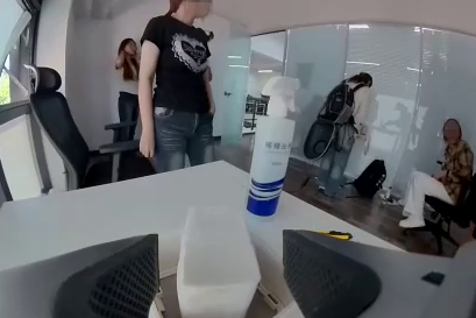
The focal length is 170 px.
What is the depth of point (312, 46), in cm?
251.2
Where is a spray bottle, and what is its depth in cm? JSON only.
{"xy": [274, 142], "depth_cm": 25.8}
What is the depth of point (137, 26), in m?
2.149
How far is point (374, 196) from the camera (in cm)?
171.6
